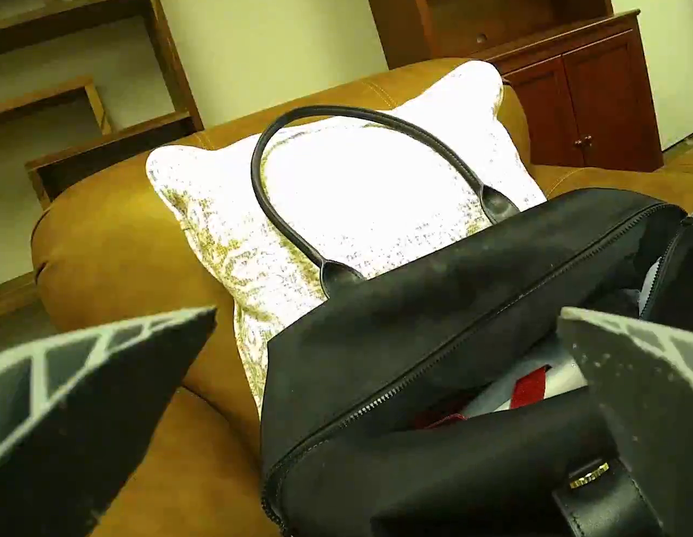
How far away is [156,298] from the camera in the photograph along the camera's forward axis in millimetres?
687

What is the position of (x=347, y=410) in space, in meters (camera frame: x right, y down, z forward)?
(0.000, 0.093, 0.355)

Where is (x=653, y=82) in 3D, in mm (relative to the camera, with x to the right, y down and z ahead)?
(1628, -945, 2513)

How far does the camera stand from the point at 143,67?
1.558 metres

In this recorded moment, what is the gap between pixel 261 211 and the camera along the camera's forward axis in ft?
1.724

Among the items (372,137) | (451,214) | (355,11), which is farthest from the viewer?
(355,11)

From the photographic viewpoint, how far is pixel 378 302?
0.407m

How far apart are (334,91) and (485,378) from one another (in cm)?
60.9

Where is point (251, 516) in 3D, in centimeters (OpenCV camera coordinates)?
(-8.7, 22.9, 50.4)

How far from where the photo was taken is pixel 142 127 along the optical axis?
137.7 centimetres

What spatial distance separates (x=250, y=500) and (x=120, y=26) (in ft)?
4.853

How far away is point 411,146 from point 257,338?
0.252m

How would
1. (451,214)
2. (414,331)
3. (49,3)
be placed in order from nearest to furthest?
1. (414,331)
2. (451,214)
3. (49,3)

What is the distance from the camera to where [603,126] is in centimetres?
186.6

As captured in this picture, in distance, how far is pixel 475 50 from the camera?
195.2 cm

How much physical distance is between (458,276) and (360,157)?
0.641 feet

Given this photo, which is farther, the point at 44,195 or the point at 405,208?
the point at 44,195

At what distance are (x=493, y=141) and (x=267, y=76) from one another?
1.326 meters

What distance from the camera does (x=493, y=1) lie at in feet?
6.358

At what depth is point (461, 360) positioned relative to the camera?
0.372m

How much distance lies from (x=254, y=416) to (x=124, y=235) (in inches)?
11.16

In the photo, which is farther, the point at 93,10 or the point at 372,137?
the point at 93,10

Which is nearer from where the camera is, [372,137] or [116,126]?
[372,137]
